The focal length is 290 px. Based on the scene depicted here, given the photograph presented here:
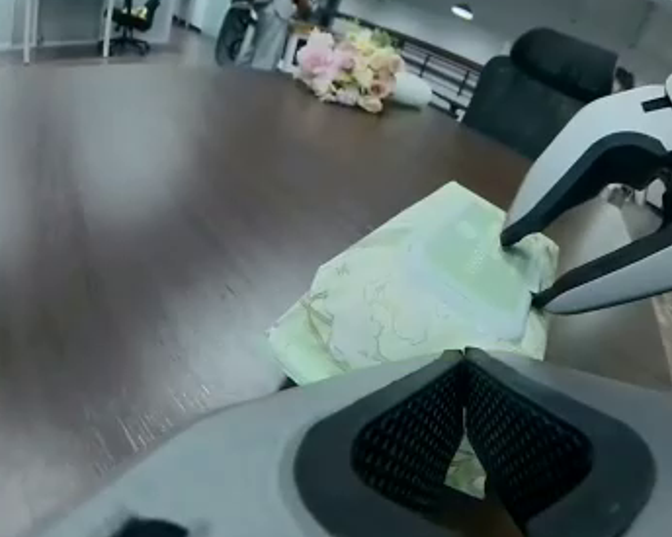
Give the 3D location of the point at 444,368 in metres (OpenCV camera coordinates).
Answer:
(0.035, 0.036, 0.099)

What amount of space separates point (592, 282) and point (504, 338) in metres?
0.050

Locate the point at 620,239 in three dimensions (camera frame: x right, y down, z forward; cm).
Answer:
(48.5, -2.9, 35.7)

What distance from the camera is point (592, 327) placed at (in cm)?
19.4

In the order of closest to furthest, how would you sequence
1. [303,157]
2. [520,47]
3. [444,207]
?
[444,207], [303,157], [520,47]

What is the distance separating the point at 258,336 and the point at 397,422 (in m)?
0.103

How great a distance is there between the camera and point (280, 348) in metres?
0.130

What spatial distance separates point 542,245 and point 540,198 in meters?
0.064

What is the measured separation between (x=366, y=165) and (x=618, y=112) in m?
0.278

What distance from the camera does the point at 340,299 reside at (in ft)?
0.406

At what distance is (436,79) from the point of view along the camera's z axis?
2555 mm

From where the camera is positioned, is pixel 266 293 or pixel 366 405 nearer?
pixel 366 405

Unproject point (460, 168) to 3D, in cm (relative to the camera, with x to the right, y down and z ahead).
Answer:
(18.5, -15.3, 40.9)

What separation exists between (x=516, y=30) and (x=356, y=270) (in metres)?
4.806

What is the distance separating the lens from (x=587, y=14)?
1.933 metres

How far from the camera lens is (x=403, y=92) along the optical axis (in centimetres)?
63.1

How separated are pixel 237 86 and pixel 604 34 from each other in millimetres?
4603

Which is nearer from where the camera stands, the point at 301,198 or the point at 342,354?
the point at 342,354

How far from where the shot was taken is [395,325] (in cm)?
11.7

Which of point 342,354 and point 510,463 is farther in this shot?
point 342,354

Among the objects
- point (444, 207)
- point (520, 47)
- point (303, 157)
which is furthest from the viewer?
point (520, 47)

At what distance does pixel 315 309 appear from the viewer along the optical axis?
0.125m

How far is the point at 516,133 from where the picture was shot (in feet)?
2.305
